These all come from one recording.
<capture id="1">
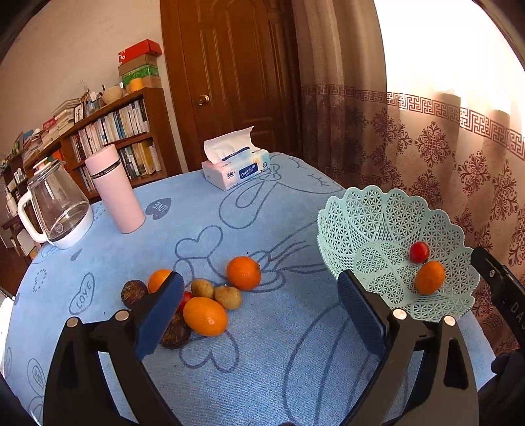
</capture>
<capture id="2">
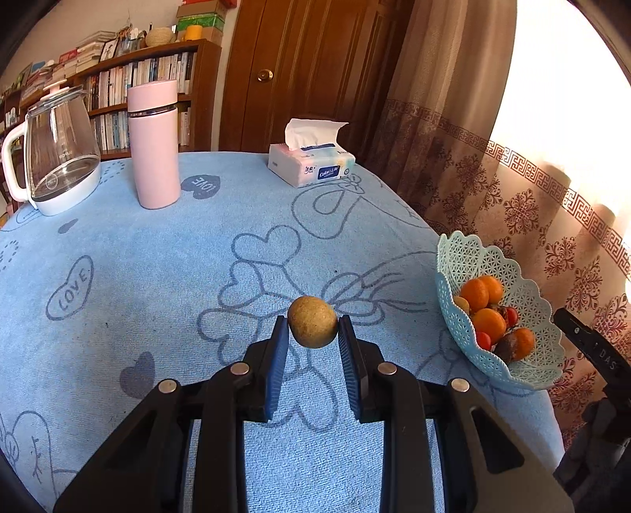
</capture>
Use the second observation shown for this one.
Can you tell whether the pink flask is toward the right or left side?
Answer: left
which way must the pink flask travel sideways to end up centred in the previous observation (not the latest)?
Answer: right
